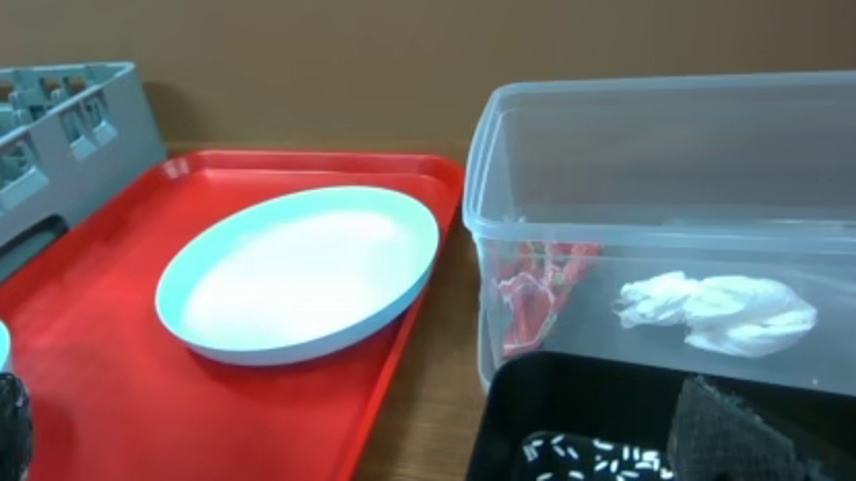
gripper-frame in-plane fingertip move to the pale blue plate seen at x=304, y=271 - left by 3.4 centimeters, then down by 18.6 centimeters
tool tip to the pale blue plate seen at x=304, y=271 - 36.7 centimeters
